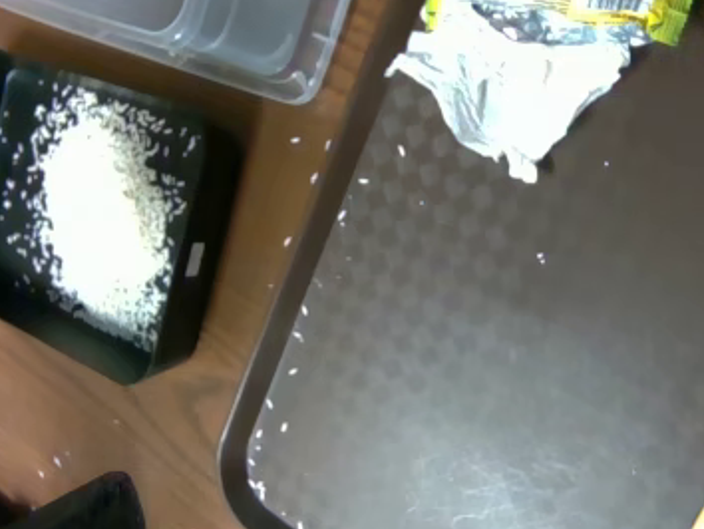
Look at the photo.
**Question:** Does shifting the gripper rightward move it toward the crumpled tissue near (514, 90)?
**Answer:** yes

**Question:** In the frame, are the jaws right or left of the brown serving tray near (571, 392)?
**Answer:** left

**Question:** If the gripper were moved 360 millimeters forward, would its fingertips pass beyond the brown serving tray near (571, 392)?
**Answer:** yes

**Question:** Tell me whether the crumpled tissue near (514, 90) needs to go down or up in the image to reach the brown serving tray near (571, 392).
**Answer:** down

